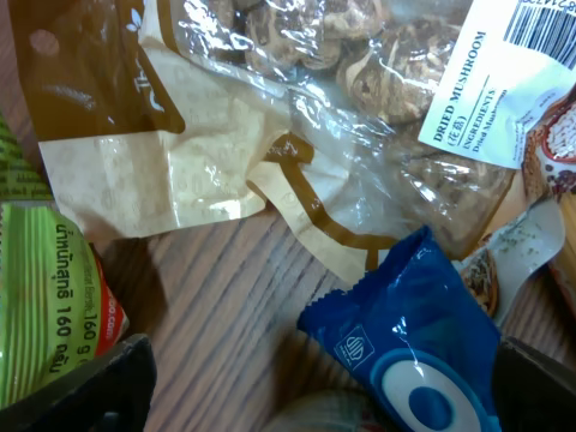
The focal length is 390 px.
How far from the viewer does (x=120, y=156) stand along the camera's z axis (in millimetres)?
158

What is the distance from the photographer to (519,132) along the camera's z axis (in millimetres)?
104

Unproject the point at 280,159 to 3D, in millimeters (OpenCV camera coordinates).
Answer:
(-2, -19, 133)

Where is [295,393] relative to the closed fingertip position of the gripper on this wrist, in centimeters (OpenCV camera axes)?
(-0.5, 3.5, 5.8)

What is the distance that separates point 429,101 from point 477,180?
0.027m

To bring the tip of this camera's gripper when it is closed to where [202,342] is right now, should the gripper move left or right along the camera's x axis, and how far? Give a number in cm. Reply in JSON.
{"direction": "left", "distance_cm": 4.4}

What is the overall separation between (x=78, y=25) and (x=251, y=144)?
7.5 cm

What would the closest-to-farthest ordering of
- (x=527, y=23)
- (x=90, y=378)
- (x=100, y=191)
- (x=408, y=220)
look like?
(x=90, y=378)
(x=527, y=23)
(x=408, y=220)
(x=100, y=191)

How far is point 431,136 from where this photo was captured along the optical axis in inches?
4.16

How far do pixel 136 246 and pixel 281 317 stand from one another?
0.076 m

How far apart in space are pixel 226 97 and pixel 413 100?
67mm

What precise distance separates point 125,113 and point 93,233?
0.158ft

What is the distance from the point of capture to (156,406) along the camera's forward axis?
16.7 cm

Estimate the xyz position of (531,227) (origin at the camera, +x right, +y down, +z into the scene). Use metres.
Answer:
(0.072, 0.003, 0.110)

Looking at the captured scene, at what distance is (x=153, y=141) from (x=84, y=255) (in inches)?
2.00

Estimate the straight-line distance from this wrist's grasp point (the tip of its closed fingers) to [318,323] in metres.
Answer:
0.030

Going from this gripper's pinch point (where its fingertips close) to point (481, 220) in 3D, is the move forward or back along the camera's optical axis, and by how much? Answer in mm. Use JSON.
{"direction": "forward", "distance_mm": 20}

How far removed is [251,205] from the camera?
0.554 ft

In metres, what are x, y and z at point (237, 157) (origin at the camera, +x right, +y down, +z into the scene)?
(-0.020, -0.023, 0.157)

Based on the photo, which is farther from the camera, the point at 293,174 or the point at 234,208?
the point at 234,208

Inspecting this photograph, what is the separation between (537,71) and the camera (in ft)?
0.316

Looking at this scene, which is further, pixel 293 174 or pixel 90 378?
pixel 293 174

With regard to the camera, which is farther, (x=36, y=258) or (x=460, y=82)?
(x=36, y=258)

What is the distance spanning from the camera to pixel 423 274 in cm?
10.6

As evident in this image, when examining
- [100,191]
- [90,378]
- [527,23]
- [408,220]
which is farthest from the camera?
[100,191]

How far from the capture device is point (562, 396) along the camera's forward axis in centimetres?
6.3

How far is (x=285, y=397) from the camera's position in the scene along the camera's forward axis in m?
0.154
